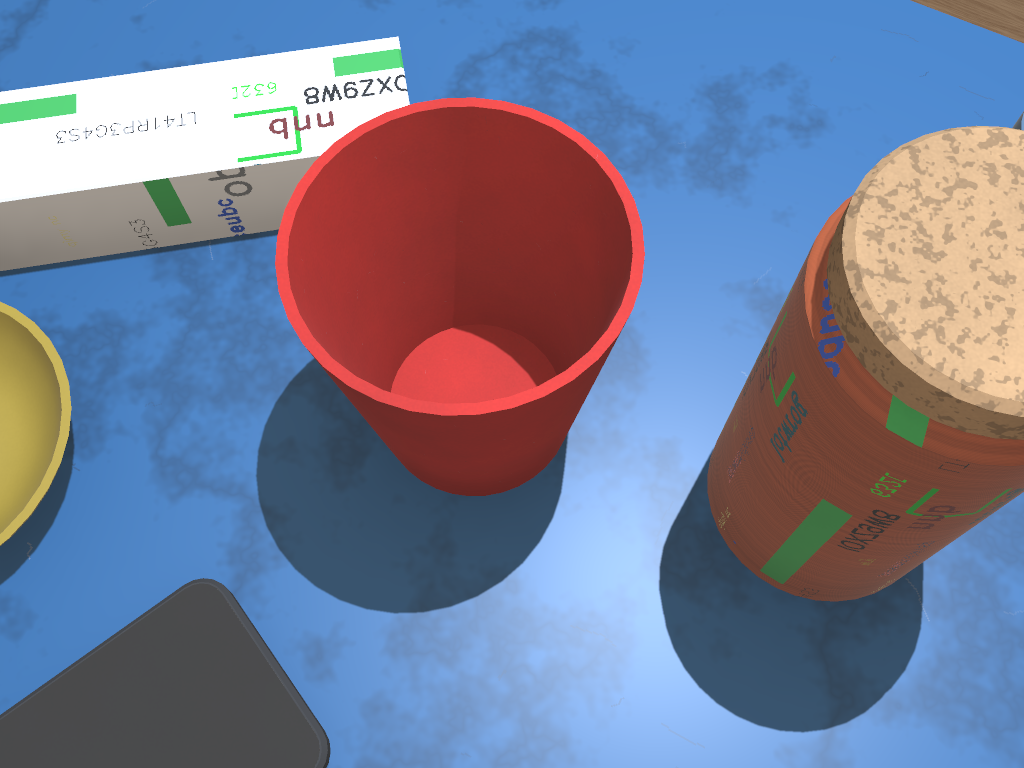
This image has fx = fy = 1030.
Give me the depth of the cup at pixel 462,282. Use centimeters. 33.9
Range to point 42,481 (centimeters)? 31.7
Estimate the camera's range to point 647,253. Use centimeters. 37.5
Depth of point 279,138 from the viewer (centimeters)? 34.7
